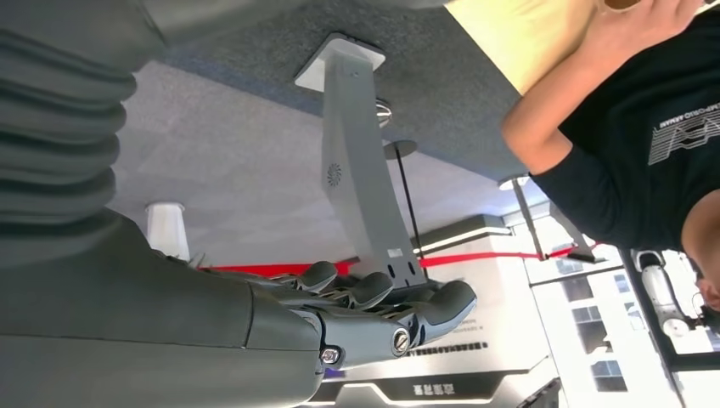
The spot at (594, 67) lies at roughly 497 millimetres from the camera.
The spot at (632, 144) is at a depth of 747 millimetres.
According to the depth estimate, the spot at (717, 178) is 715 millimetres from the camera.
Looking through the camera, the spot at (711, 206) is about 694 millimetres away.
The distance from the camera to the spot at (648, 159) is 742 millimetres.
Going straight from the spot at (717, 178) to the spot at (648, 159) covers 122 millimetres.
